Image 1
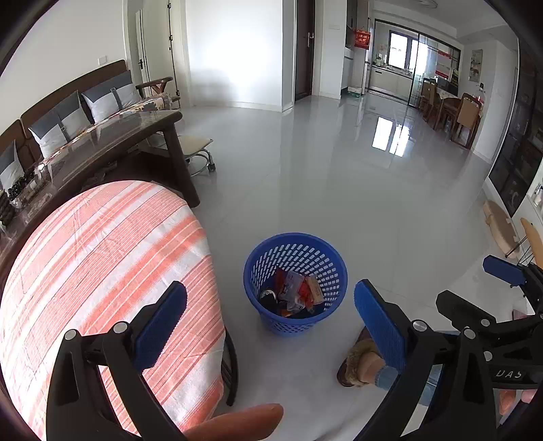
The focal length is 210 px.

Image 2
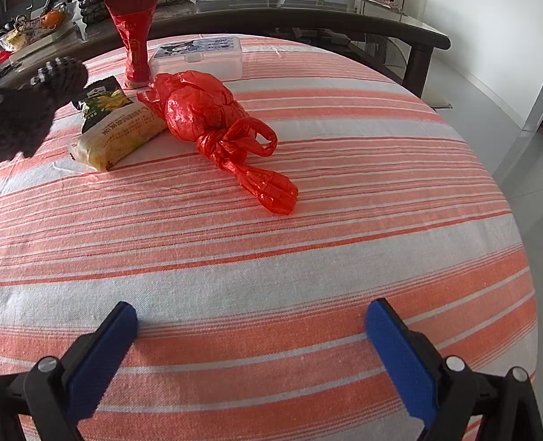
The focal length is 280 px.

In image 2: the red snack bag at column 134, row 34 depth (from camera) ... 0.166 metres
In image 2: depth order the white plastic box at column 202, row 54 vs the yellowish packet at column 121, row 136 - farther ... the white plastic box
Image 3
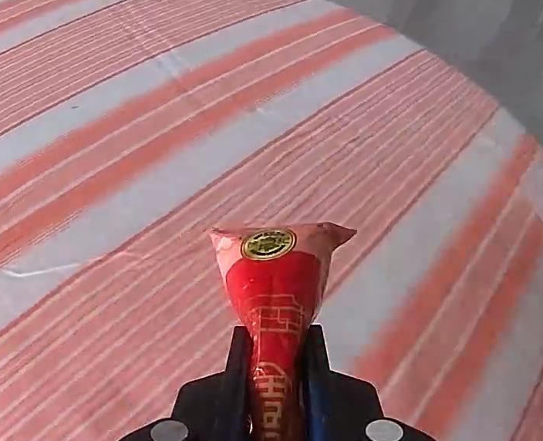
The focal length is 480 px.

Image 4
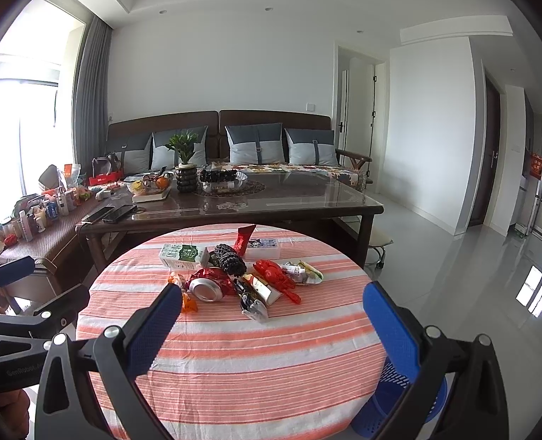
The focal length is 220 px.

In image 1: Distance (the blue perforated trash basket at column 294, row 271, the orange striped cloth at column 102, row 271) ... 0.530 metres
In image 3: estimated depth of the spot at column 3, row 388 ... 0.158 metres
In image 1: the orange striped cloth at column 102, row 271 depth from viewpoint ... 0.243 metres
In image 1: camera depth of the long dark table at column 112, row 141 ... 0.549 metres
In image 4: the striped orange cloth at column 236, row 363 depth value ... 0.273 metres
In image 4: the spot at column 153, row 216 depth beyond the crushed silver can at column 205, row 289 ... 0.329 metres
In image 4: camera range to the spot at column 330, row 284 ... 0.459 metres
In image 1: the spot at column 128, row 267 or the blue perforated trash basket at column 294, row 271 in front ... the spot at column 128, row 267
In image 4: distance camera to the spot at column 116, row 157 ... 1.575 metres
